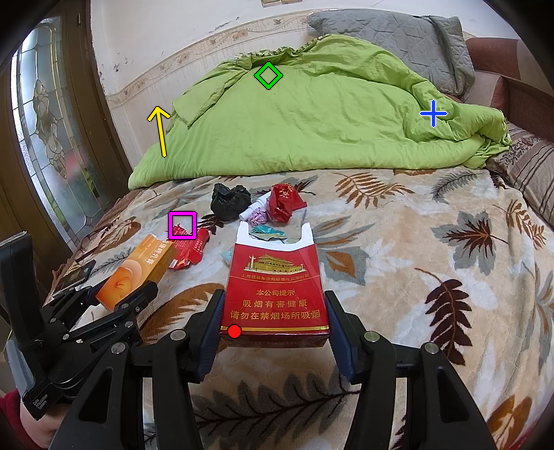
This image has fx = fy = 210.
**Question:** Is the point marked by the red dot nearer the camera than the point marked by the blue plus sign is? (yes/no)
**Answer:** Yes

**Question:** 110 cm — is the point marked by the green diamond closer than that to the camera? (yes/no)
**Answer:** Yes

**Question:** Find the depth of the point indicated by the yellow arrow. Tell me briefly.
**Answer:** Roughly 82.5 cm.

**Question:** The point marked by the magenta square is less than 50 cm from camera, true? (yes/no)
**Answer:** Yes

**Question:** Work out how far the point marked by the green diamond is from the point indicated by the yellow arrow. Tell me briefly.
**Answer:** Around 66.7 cm, point to point.

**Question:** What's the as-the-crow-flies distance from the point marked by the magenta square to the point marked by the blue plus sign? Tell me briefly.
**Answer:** I'd say 68.2 cm.

